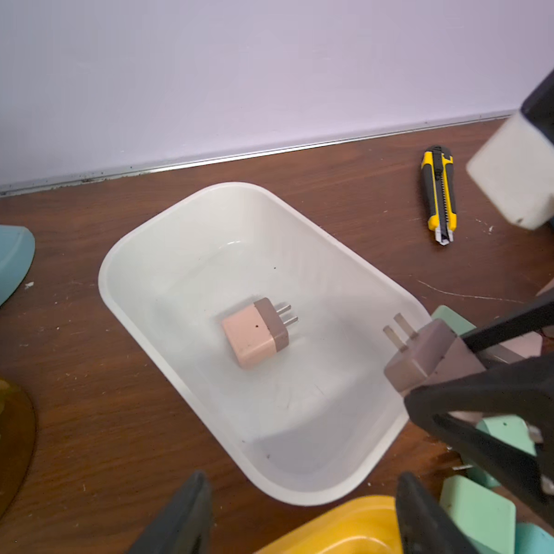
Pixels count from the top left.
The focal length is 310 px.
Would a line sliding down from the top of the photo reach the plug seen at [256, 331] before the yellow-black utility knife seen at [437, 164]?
no
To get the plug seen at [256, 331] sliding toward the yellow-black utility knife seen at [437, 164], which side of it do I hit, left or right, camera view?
left
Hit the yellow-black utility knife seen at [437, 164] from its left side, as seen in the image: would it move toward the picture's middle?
no
